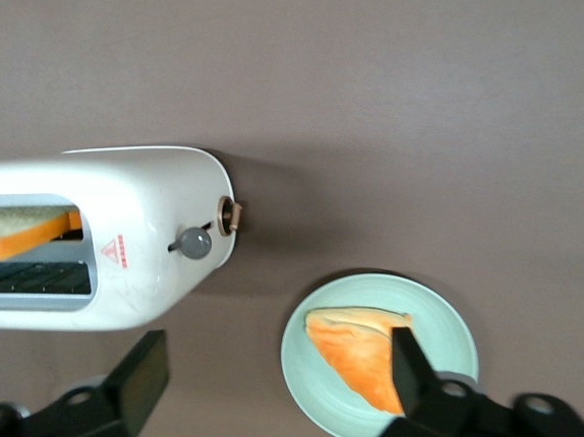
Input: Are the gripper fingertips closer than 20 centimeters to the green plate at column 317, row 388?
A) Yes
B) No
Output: B
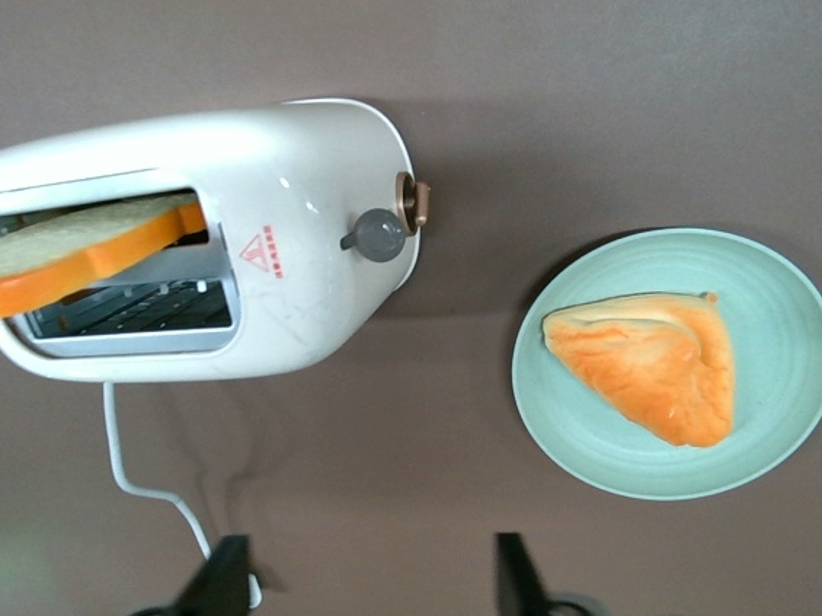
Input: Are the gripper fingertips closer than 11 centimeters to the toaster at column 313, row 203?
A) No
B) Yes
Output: A
